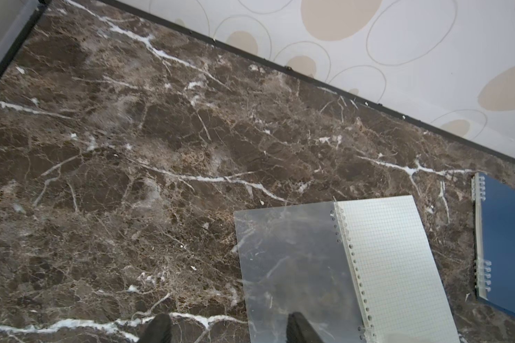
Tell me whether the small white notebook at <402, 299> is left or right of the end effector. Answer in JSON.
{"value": "right"}
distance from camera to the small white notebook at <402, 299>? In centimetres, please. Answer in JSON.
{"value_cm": 32.8}
